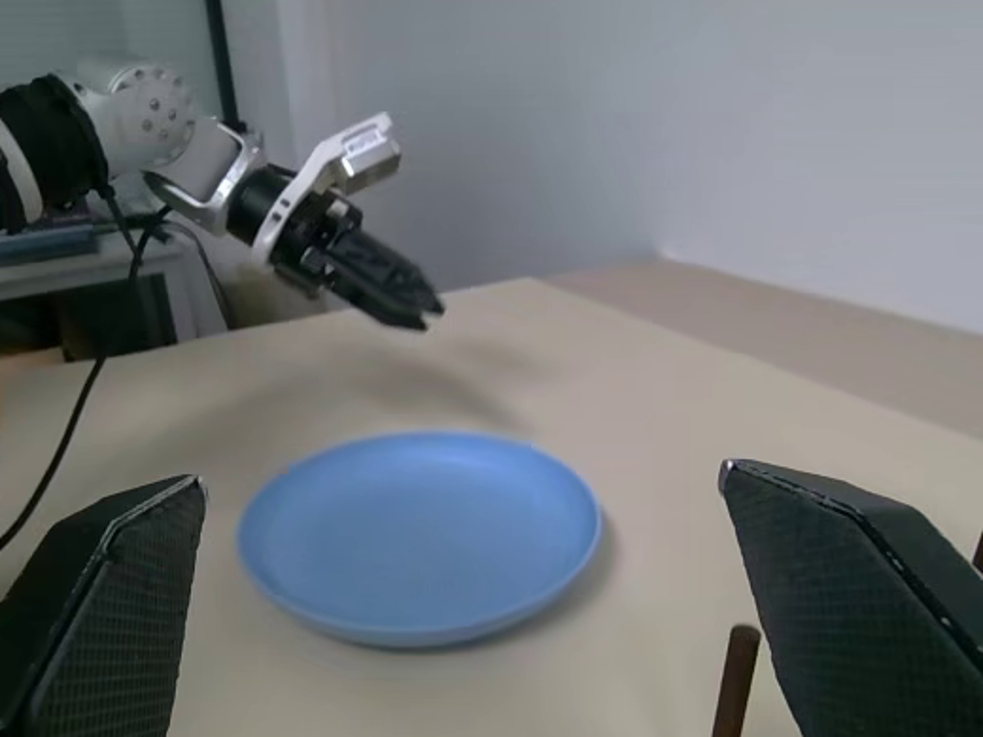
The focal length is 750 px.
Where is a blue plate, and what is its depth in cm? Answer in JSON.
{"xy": [433, 537], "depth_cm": 41.0}
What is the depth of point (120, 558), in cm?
7.3
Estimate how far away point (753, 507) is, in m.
0.094
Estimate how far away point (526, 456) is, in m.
0.444
